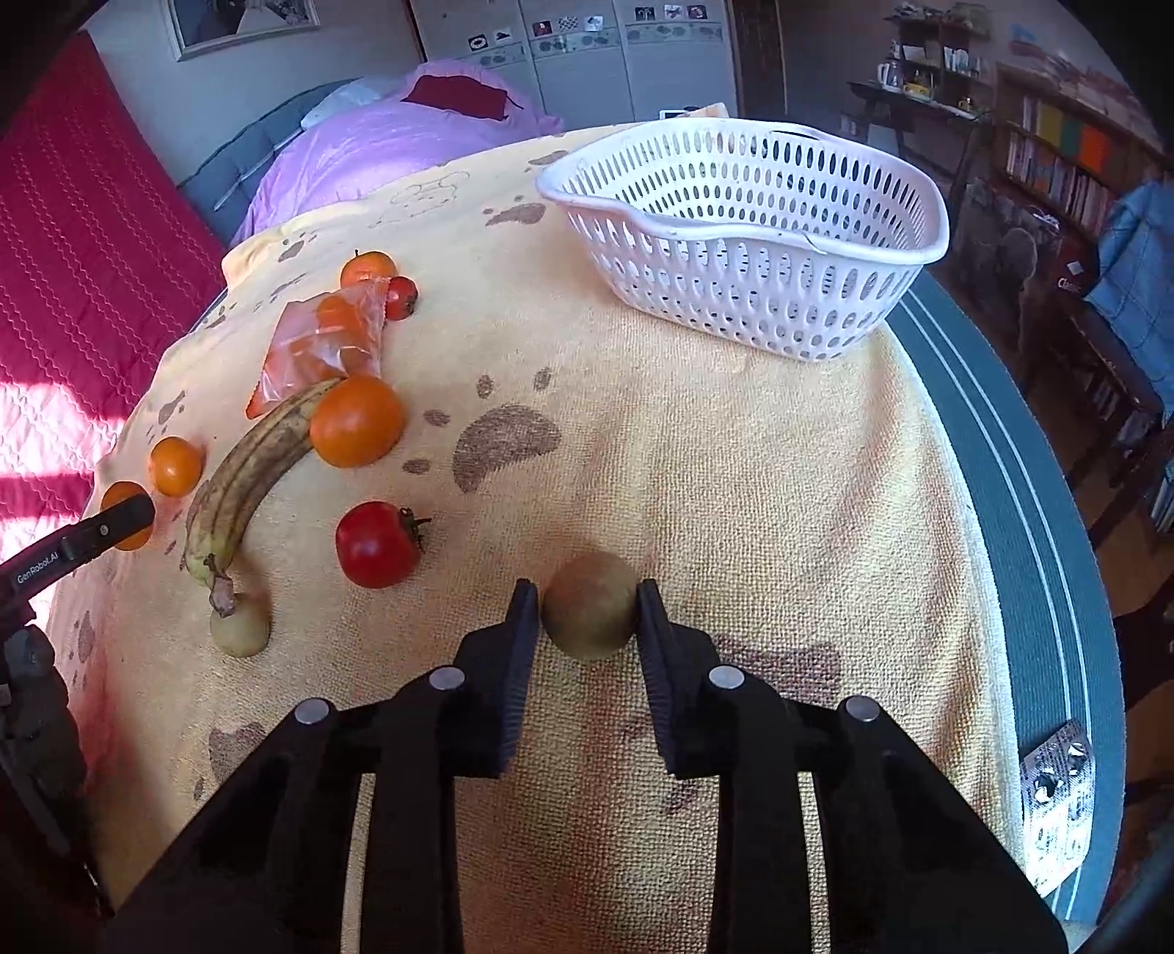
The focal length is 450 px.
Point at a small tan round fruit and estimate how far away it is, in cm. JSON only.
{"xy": [589, 615], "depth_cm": 11.1}
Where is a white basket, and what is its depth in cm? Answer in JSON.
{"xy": [742, 235], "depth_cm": 10.7}
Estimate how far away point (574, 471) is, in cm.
16.1
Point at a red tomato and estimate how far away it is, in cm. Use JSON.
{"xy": [376, 545], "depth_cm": 13.4}
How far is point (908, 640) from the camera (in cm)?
10.4
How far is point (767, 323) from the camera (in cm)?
15.1
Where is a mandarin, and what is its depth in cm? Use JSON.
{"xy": [369, 268], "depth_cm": 25.1}
